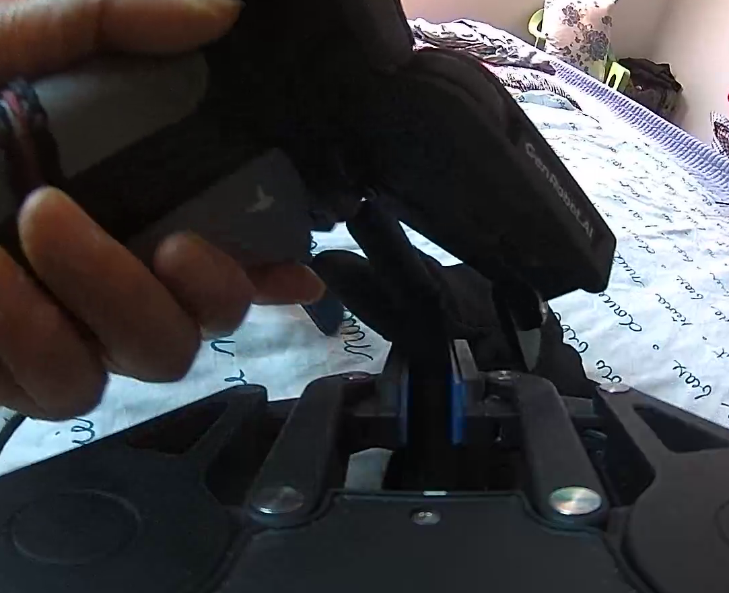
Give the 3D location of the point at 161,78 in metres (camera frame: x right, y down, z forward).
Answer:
(-0.047, -0.046, 0.098)

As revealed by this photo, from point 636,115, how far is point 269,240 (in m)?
1.538

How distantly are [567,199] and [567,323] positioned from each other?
7.61 inches

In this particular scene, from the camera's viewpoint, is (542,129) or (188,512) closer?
(188,512)

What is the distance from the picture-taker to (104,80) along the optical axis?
9.0cm

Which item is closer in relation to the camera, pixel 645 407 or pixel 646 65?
pixel 645 407

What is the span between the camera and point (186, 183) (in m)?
0.111

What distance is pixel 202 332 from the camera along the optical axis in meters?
0.118

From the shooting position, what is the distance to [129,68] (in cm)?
9.3

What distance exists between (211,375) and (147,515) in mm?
175

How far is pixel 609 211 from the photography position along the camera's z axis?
1.669ft

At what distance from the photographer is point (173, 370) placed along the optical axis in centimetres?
10.7

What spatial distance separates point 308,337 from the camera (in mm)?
259

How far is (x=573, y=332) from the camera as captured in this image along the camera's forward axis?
12.44 inches

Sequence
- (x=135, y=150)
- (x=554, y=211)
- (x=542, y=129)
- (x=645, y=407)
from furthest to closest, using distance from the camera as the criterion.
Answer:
1. (x=542, y=129)
2. (x=554, y=211)
3. (x=135, y=150)
4. (x=645, y=407)

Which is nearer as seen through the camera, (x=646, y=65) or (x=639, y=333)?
(x=639, y=333)

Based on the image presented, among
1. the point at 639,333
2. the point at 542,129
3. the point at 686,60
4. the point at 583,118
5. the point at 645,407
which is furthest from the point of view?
the point at 686,60

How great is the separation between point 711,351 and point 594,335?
0.124 meters

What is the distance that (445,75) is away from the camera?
4.75 inches

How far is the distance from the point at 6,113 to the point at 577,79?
5.767 feet

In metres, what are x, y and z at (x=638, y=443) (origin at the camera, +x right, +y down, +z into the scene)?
(0.041, 0.024, 0.067)

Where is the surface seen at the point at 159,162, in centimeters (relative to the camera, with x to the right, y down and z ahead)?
(-4.7, -2.9, 10.4)
